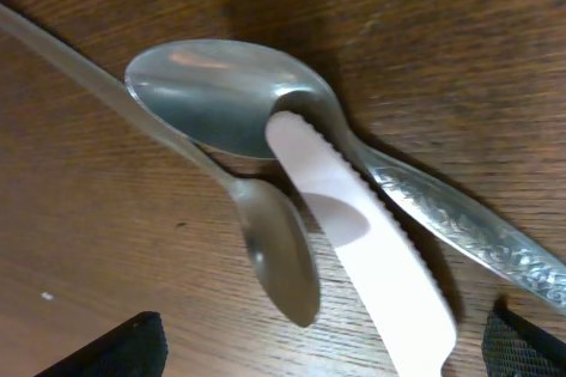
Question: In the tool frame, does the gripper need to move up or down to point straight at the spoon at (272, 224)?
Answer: up

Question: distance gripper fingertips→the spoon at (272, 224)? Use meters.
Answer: roughly 0.030 m

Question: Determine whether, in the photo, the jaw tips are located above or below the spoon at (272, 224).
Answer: below

